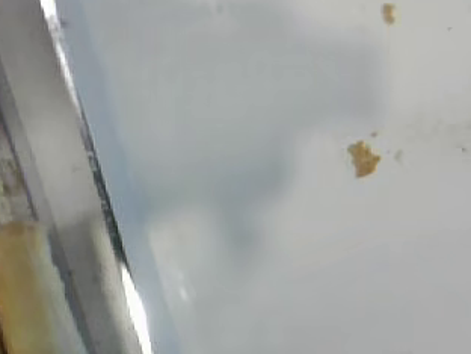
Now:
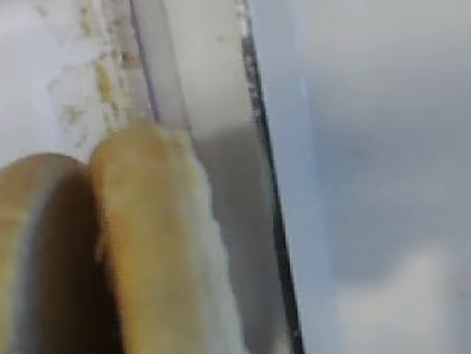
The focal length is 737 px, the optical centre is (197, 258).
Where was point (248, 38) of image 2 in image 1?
[94, 168]
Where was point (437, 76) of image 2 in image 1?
[222, 181]
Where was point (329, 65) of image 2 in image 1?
[151, 181]
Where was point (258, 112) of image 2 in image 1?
[107, 217]
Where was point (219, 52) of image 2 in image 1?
[74, 178]
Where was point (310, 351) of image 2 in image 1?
out of view
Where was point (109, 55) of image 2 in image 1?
out of view
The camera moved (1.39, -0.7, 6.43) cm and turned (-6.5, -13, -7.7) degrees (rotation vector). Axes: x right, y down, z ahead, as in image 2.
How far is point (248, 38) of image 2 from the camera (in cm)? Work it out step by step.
In image 1: (94, 168)
Lens distortion: small
With the camera's turn undone = (94, 168) rotated by (6.5, 13, 7.7) degrees = (280, 80)
Parallax in y = 80 - 38 = 42 px
Pixels from centre = 80 - 258 = -178 px
Depth = (focal length * move down - pixels from centre * move ahead) / parallax = (737 * (-0.7) - (-178) * 6.43) / 42 = (-515.9 - (-1144.54)) / 42 = 628.64 / 42 = 15.0 cm
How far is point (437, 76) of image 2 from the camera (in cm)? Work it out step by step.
In image 1: (222, 181)
Lens distortion: small
With the camera's turn undone = (222, 181) rotated by (6.5, 13, 7.7) degrees = (412, 107)
Parallax in y = 107 - 76 = 31 px
Pixels from centre = 107 - 258 = -151 px
Depth = (focal length * move down - pixels from centre * move ahead) / parallax = (737 * (-0.7) - (-151) * 6.43) / 31 = (-515.9 - (-970.93)) / 31 = 455.03 / 31 = 14.7 cm
